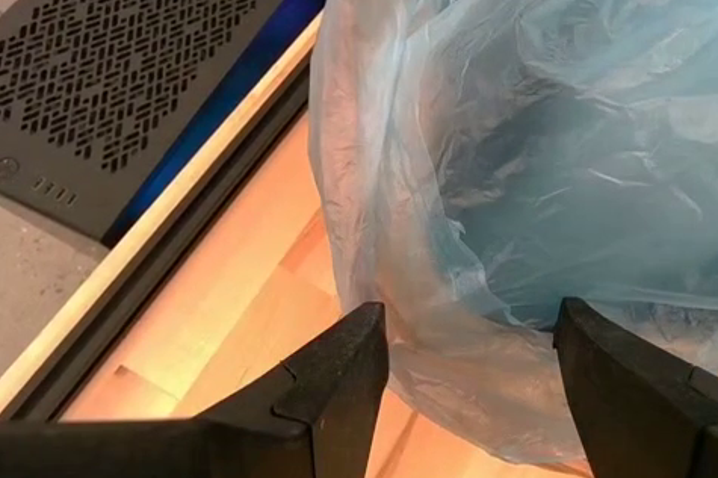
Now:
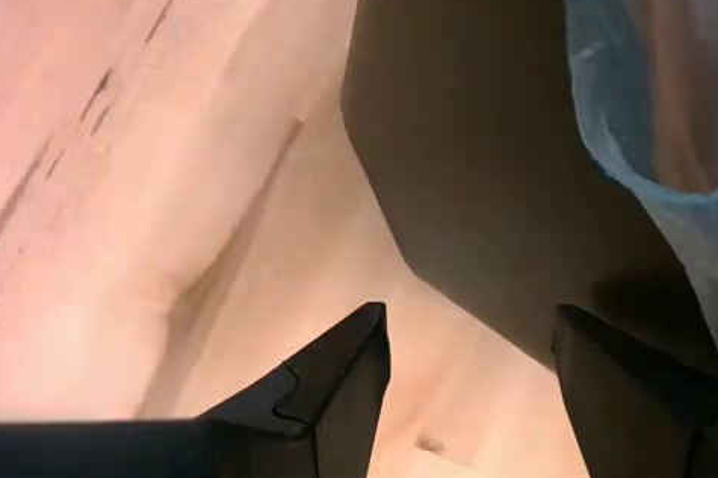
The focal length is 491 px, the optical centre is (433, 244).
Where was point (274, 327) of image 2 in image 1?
out of view
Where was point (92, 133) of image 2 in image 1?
hidden
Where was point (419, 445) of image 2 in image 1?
out of view
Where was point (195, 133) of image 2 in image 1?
hidden
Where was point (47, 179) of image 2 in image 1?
hidden
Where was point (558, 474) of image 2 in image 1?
out of view
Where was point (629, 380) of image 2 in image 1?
on the gripper
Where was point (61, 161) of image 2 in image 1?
hidden
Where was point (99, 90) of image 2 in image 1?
hidden
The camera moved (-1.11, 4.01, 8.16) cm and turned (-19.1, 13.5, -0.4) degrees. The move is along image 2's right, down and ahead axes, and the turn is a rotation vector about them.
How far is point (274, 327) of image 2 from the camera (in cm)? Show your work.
Same point in image 1: out of view, so can't triangulate
Depth ≈ 24.3 cm
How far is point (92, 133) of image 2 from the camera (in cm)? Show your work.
Same point in image 1: hidden, so can't triangulate
Depth ≈ 21.4 cm
